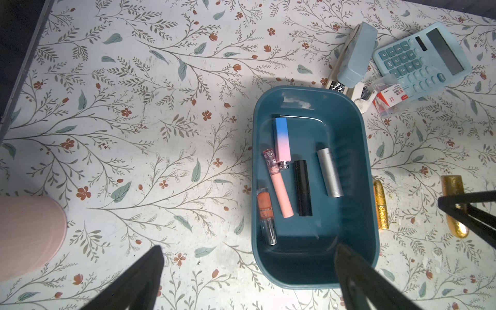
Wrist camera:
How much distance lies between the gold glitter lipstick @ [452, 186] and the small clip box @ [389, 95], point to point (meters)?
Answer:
approx. 0.178 meters
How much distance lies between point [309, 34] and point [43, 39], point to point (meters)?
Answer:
approx. 0.478 meters
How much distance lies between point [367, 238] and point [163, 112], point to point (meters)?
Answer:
approx. 0.351 meters
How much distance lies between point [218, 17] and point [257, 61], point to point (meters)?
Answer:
approx. 0.115 meters
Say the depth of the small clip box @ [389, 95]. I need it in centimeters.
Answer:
approx. 32.1 centimeters
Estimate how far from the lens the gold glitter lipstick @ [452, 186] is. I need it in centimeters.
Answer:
approx. 21.1 centimeters
